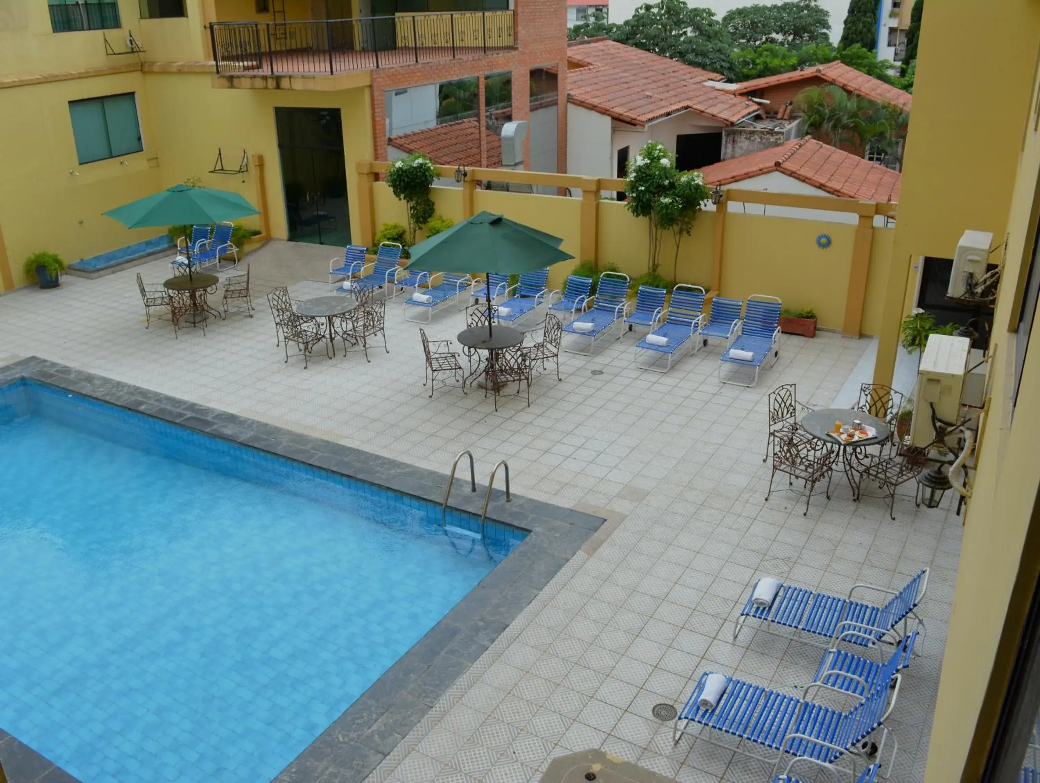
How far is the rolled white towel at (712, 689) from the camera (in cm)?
732.4
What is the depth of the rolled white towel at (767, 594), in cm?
853.9
